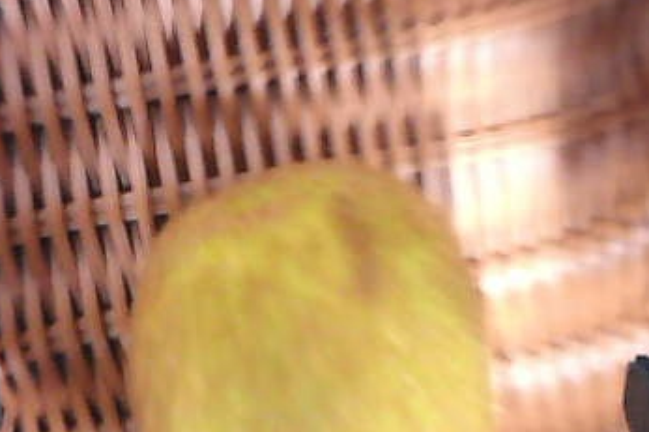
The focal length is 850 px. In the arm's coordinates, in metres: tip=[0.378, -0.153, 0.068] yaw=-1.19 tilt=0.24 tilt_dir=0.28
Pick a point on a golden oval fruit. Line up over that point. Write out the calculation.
Golden oval fruit: pixel (311, 388)
Where the gripper would land: (322, 384)
Gap right in the picture ≈ -0.002 m
Gap up in the picture ≈ 0.004 m
Picture right, in the arm's axes = (cos(yaw), sin(yaw)) = (cos(-1.19), sin(-1.19)) = (0.372, -0.928)
Picture up, in the arm's axes = (-sin(yaw), cos(yaw)) = (0.928, 0.372)
Move = gap right * picture right + gap up * picture up = -0.002 * (0.372, -0.928) + 0.004 * (0.928, 0.372) = (0.003, 0.003) m
Target = tip + move = (0.378, -0.153) + (0.003, 0.003) = (0.381, -0.150) m
Length of the move = sqrt(0.003^2 + 0.003^2) = 0.004 m
Lined up to begin with (within 0.02 m)? 0.004 < 0.02, so yes
